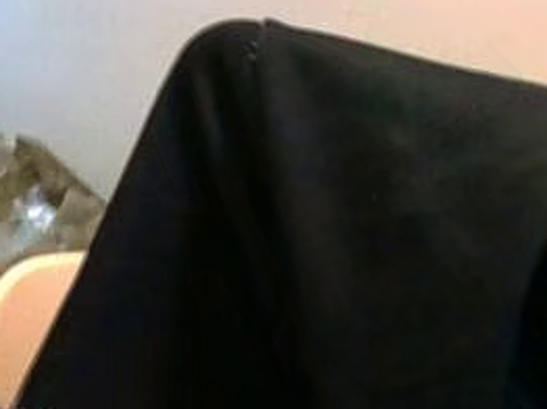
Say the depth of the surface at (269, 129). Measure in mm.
221 millimeters

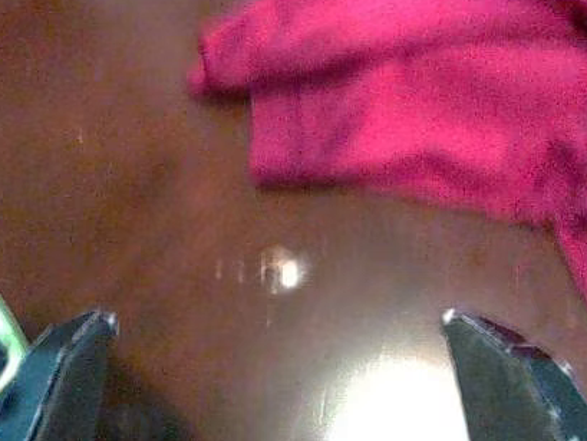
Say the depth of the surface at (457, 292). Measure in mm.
210 millimeters

